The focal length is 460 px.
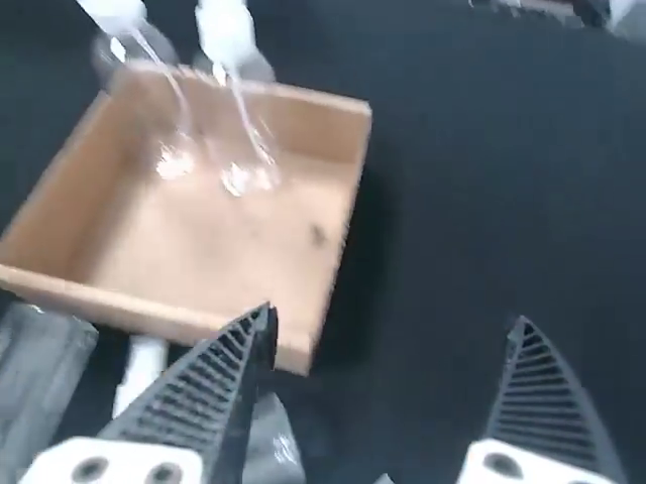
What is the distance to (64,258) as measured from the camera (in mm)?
259

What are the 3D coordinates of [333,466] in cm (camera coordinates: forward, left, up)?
(22.2, -0.8, -11.0)

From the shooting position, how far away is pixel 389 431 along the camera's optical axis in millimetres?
228

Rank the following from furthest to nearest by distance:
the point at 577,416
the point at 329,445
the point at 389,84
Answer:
the point at 389,84 → the point at 329,445 → the point at 577,416

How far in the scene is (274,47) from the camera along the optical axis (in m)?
0.33

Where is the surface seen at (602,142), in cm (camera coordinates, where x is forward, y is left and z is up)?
(29.4, -18.3, 6.1)

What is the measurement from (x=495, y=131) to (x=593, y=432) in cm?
25.1

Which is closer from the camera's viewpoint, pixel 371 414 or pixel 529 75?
pixel 371 414

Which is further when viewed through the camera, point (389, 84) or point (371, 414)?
point (389, 84)

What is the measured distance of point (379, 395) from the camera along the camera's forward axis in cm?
23.5

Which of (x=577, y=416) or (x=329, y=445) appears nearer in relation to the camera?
(x=577, y=416)

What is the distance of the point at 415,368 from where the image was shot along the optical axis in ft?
0.79

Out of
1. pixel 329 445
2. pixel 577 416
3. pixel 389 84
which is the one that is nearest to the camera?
pixel 577 416

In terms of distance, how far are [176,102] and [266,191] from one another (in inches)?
3.43

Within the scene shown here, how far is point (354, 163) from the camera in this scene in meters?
0.29

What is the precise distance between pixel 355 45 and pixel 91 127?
0.617 ft

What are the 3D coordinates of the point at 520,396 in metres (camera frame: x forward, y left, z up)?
(0.091, -0.040, -0.031)

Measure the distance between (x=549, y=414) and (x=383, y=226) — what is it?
0.626 feet

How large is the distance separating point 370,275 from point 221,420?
179 mm

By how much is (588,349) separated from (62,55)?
38.1 cm

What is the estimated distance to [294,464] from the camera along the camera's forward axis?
21.4 centimetres

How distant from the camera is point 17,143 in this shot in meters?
0.29

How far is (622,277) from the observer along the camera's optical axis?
258mm
